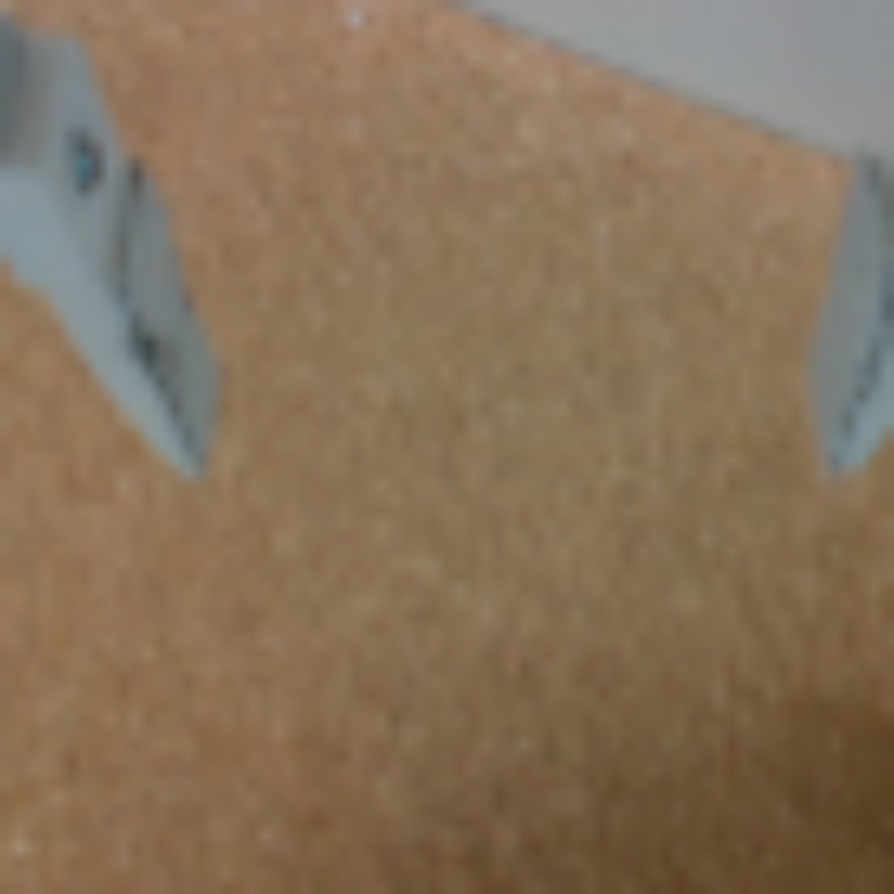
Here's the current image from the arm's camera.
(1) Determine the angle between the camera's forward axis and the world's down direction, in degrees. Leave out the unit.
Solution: 23
